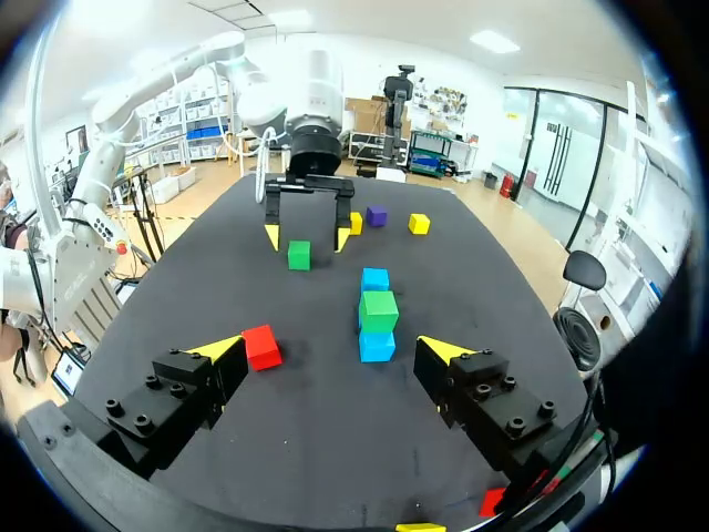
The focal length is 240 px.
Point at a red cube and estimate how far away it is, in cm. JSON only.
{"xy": [261, 348], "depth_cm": 19.2}
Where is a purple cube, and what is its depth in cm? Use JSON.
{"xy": [374, 213], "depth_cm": 43.8}
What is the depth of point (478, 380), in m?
0.061
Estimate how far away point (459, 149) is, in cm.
378.1
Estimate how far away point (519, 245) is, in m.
2.063
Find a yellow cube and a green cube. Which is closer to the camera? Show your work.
Yellow cube: pixel (419, 222), depth ≈ 43.2 cm
Green cube: pixel (378, 309), depth ≈ 20.5 cm
Compare the depths: 20.5 < 43.2
Closer to the camera: green cube
